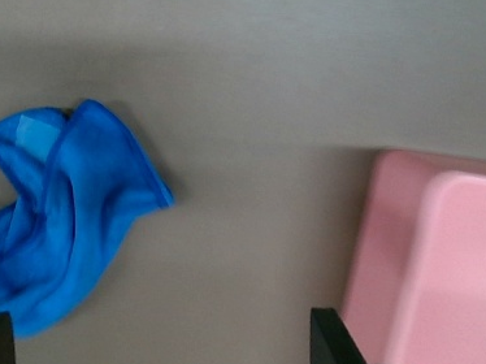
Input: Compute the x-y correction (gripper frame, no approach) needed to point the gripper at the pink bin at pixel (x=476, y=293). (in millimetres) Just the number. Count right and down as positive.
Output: (+220, +79)
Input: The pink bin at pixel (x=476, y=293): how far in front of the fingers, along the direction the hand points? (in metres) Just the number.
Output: 0.19
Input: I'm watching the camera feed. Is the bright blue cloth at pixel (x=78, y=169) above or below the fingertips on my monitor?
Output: above
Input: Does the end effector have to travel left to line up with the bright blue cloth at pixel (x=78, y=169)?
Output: yep
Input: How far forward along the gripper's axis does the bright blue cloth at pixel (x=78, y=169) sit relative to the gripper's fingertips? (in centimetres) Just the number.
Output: 16
